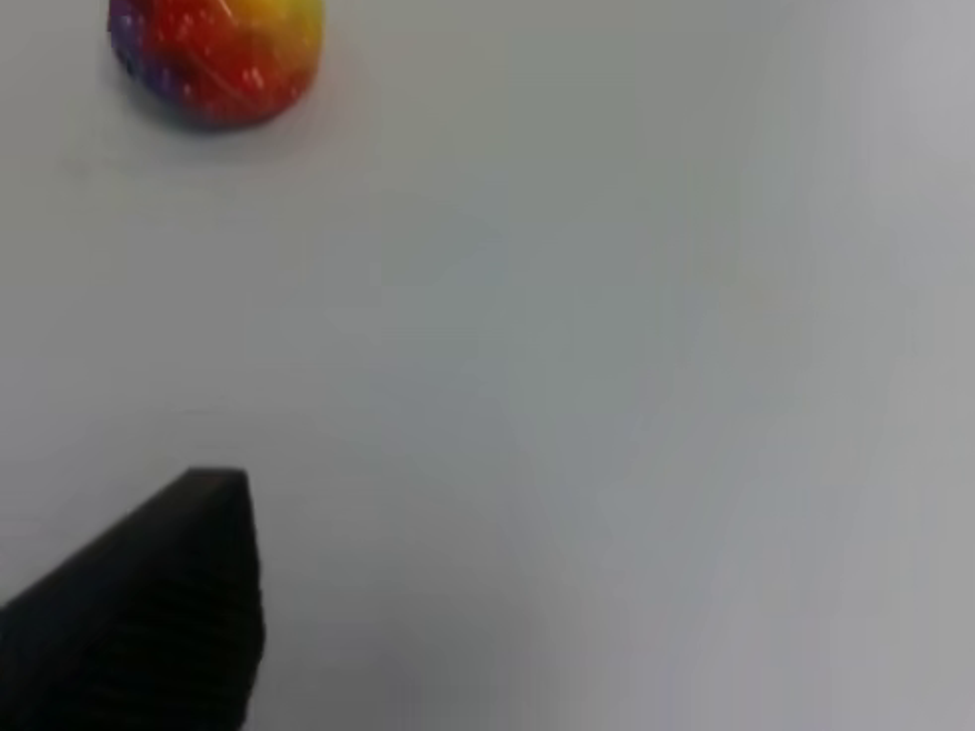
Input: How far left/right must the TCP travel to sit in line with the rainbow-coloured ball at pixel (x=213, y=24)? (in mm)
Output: 123 mm left.
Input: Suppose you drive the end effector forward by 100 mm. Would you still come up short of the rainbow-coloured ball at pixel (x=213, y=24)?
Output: Yes.
